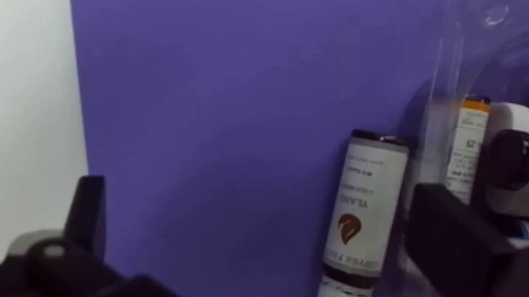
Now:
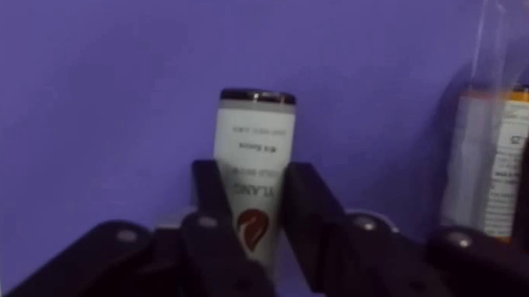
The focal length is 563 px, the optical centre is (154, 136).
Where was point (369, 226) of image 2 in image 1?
on the gripper
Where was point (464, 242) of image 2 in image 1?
on the gripper
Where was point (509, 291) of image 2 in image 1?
on the gripper
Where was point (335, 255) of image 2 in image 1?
on the gripper
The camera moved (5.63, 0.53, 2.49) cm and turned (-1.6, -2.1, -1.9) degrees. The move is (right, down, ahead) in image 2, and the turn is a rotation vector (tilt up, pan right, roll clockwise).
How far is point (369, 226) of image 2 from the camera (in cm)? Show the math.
Same point in image 1: it moves with the camera, so can't triangulate
Depth ≈ 12.7 cm
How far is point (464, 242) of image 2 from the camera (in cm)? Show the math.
Same point in image 1: it moves with the camera, so can't triangulate
Depth ≈ 11.8 cm
